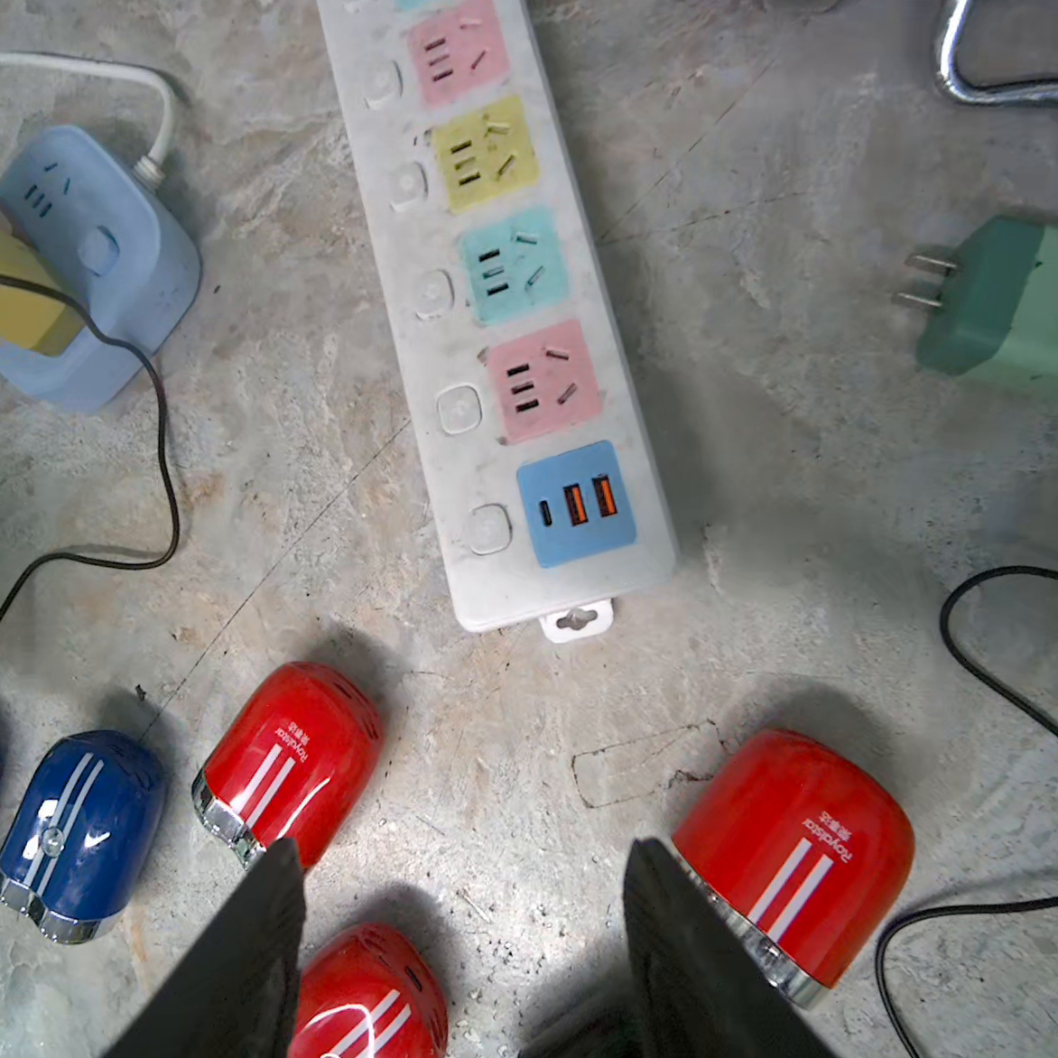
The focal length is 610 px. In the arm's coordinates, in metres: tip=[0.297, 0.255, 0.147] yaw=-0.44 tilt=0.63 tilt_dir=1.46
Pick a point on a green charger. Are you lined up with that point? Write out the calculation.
Green charger: at (1038, 307)
Where the gripper would land, going straight down: (541, 723)
Error right in the image: about 0.155 m
Error up in the image: about 0.126 m
Image right, in the arm's axes = (cos(yaw), sin(yaw)) = (cos(-0.44), sin(-0.44)) = (0.905, -0.426)
Image up, in the arm's axes = (-sin(yaw), cos(yaw)) = (0.426, 0.905)
Move = error right * image right + error up * image up = 0.155 * (0.905, -0.426) + 0.126 * (0.426, 0.905) = (0.194, 0.048) m
Target = tip + move = (0.297, 0.255) + (0.194, 0.048) = (0.491, 0.303) m
Length of the move = sqrt(0.194^2 + 0.048^2) = 0.200 m
Lined up (within 0.02 m)? 0.200 >= 0.02, so no
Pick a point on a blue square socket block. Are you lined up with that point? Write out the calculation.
Blue square socket block: at (580, 522)
Where the gripper would land, going straight down: (541, 723)
Error right in the image: about 0.017 m
Error up in the image: about 0.068 m
Image right, in the arm's axes = (cos(yaw), sin(yaw)) = (cos(-0.44), sin(-0.44)) = (0.905, -0.426)
Image up, in the arm's axes = (-sin(yaw), cos(yaw)) = (0.426, 0.905)
Move = error right * image right + error up * image up = 0.017 * (0.905, -0.426) + 0.068 * (0.426, 0.905) = (0.044, 0.054) m
Target = tip + move = (0.297, 0.255) + (0.044, 0.054) = (0.341, 0.309) m
Length of the move = sqrt(0.044^2 + 0.054^2) = 0.070 m
Lined up (within 0.02 m)? 0.070 >= 0.02, so no
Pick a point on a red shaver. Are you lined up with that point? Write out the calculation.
Red shaver: at (280, 781)
Where the gripper would land, going straight down: (541, 723)
Error right in the image: about -0.092 m
Error up in the image: about -0.019 m
Image right, in the arm's axes = (cos(yaw), sin(yaw)) = (cos(-0.44), sin(-0.44)) = (0.905, -0.426)
Image up, in the arm's axes = (-sin(yaw), cos(yaw)) = (0.426, 0.905)
Move = error right * image right + error up * image up = -0.092 * (0.905, -0.426) + (-0.019) * (0.426, 0.905) = (-0.091, 0.022) m
Target = tip + move = (0.297, 0.255) + (-0.091, 0.022) = (0.206, 0.277) m
Length of the move = sqrt((-0.091)^2 + 0.022^2) = 0.094 m
Lined up (within 0.02 m)? 0.094 >= 0.02, so no
